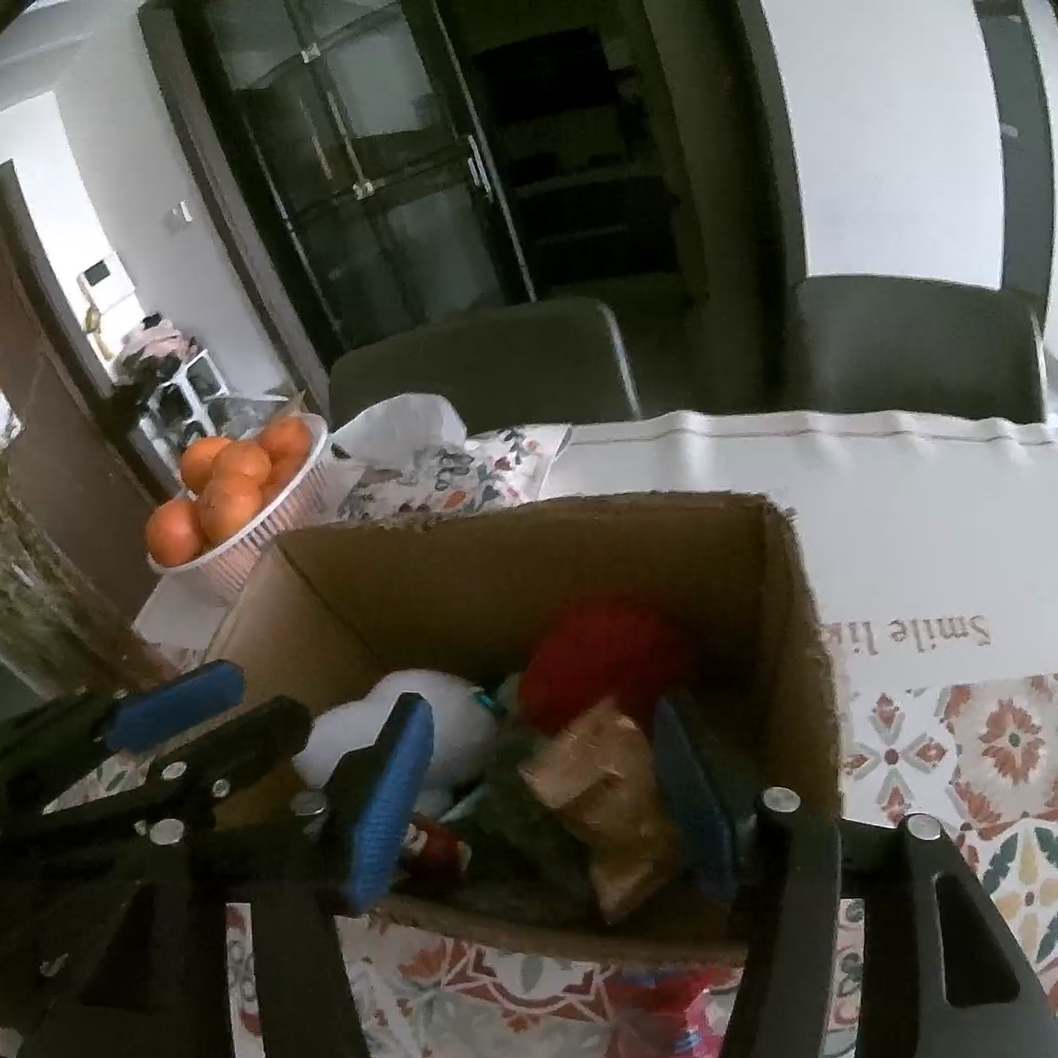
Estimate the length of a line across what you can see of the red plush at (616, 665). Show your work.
Actual size ≈ 7.4 cm
Edges: (525, 669), (692, 663)
Apparent size = √((692 - 525)² + (669 - 663)²) = 167 px
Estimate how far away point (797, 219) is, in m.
0.856
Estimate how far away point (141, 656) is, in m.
0.358
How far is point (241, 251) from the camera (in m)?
1.126
